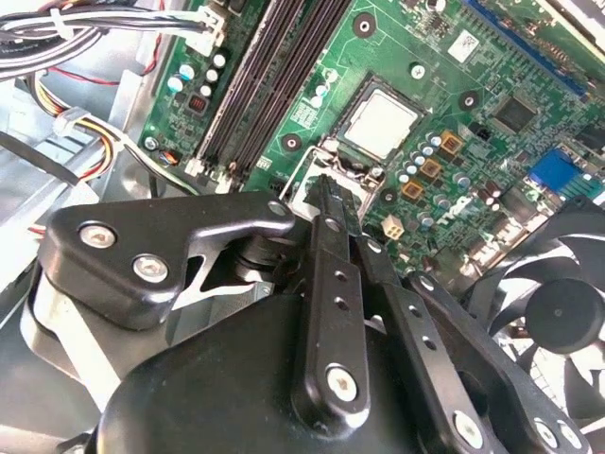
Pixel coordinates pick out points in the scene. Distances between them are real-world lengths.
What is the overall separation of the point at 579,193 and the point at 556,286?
0.232 feet

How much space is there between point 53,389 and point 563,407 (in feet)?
0.84

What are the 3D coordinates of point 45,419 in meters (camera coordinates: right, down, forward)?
(-0.132, 0.101, 0.191)

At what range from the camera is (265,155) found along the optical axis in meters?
0.23

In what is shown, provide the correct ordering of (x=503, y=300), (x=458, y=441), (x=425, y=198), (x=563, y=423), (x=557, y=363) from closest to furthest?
1. (x=458, y=441)
2. (x=563, y=423)
3. (x=557, y=363)
4. (x=503, y=300)
5. (x=425, y=198)

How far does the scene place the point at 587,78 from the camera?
16.9 cm

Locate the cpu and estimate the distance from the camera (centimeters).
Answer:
(380, 123), 21.5 centimeters

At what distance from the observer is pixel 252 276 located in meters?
0.11

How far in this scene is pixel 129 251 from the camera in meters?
0.07

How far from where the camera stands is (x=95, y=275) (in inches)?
2.69

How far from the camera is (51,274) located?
7.1 centimetres

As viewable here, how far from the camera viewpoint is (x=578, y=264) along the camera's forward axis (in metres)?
0.19

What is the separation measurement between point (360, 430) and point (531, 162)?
0.764 ft

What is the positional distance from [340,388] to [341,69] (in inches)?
7.10

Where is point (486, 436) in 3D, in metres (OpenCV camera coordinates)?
(0.034, 0.039, 0.068)

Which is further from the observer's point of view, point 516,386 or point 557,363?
point 557,363

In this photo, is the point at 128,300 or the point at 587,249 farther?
the point at 587,249

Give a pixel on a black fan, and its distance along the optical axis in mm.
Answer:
(559, 302), 178 mm

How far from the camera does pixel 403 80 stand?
20.8cm
